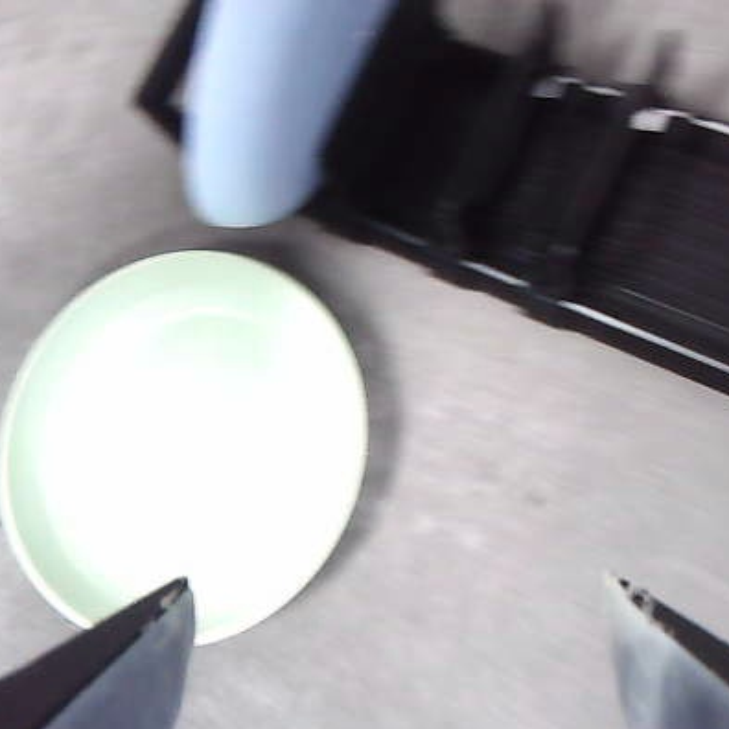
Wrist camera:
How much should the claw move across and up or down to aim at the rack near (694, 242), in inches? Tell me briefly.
Just 5.1 inches to the right and 0.7 inches up.
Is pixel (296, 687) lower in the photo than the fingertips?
Yes.
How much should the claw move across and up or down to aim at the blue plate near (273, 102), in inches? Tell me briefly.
Just 1.9 inches to the left and 3.0 inches up.
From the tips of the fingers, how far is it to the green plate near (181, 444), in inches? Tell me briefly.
13.0 inches.
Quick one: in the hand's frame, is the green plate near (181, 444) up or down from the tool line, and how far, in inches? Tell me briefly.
Move 3.5 inches down.
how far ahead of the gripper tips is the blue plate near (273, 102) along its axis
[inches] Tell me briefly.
Approximately 7.6 inches.
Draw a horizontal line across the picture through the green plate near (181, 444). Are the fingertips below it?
Yes.
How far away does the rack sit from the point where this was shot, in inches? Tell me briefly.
It's 15.1 inches away.
